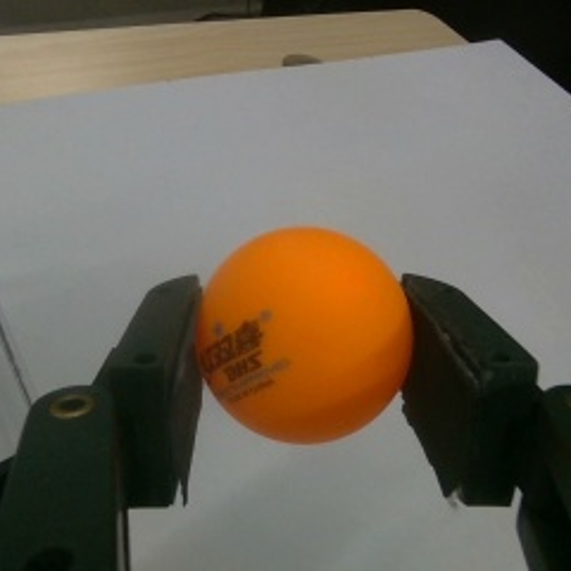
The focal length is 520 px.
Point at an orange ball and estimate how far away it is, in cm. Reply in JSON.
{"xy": [303, 319], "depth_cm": 7.0}
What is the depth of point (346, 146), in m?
0.356
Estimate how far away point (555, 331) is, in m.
0.299
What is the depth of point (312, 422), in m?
0.075
